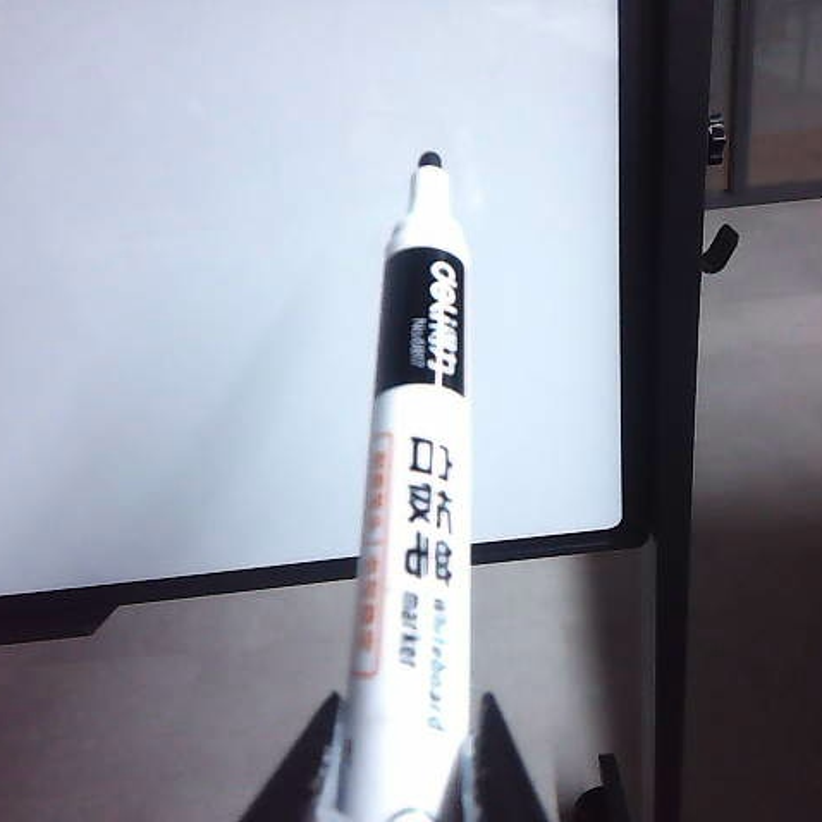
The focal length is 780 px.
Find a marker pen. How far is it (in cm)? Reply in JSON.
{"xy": [410, 668], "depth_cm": 9.0}
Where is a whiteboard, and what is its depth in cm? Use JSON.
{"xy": [169, 177], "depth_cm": 36.0}
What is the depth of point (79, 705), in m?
1.31
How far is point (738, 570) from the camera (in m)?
1.42
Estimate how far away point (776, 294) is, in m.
2.44
